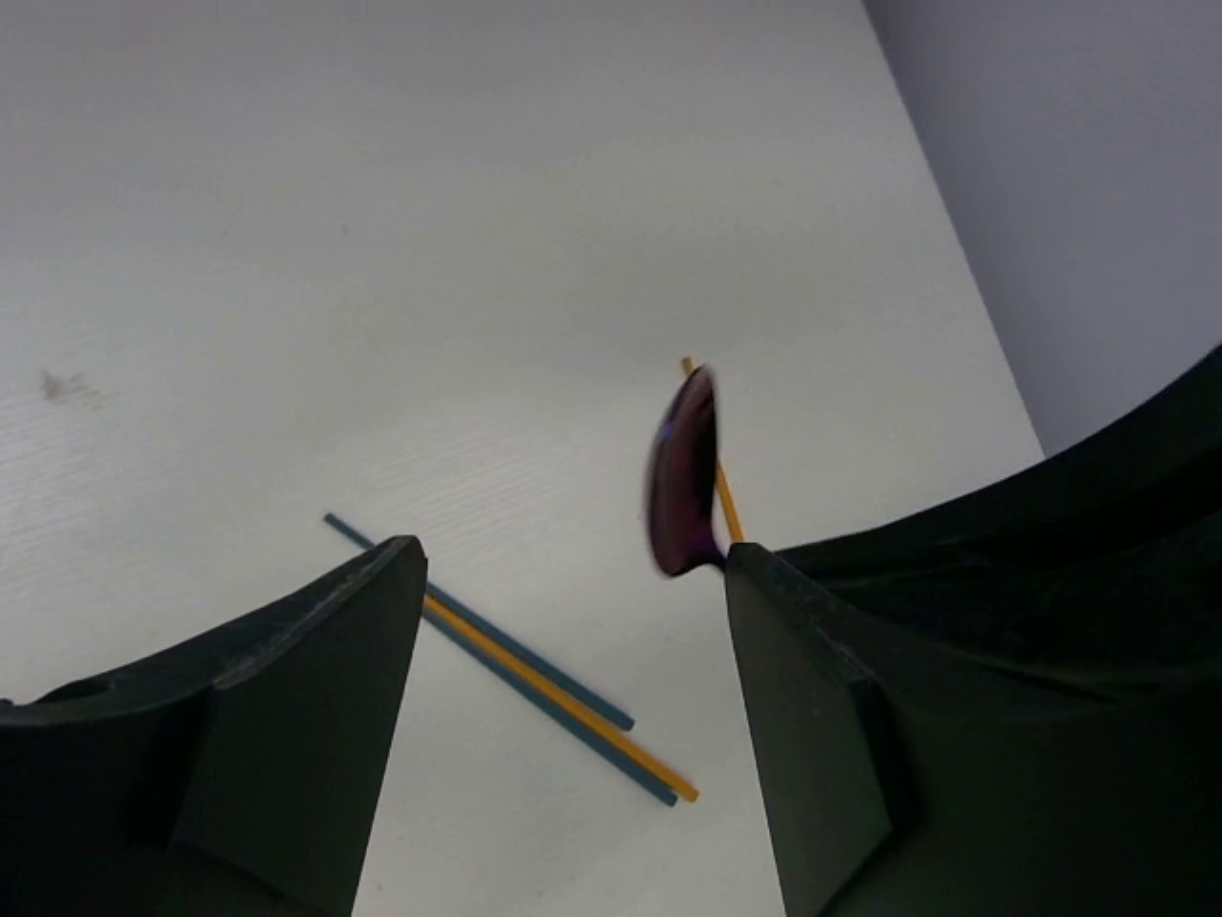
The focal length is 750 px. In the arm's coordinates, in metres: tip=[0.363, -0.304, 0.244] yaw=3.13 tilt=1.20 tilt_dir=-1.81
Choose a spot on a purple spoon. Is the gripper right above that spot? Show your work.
Purple spoon: at (680, 478)
Spot straight below the gripper: (344, 614)
Offset right in the picture: about 0.014 m
Offset up in the picture: about 0.013 m
Picture right, in the arm's axes = (cos(yaw), sin(yaw)) = (cos(3.13), sin(3.13)) = (-1.000, 0.012)
Picture up, in the arm's axes = (-sin(yaw), cos(yaw)) = (-0.012, -1.000)
Move = offset right * picture right + offset up * picture up = 0.014 * (-1.000, 0.012) + 0.013 * (-0.012, -1.000) = (-0.014, -0.013) m
Goal = tip + move = (0.363, -0.304) + (-0.014, -0.013) = (0.349, -0.317) m
Distance to move = sqrt((-0.014)^2 + (-0.013)^2) = 0.019 m
Lined up (within 0.02 m)? 0.019 < 0.02, so yes
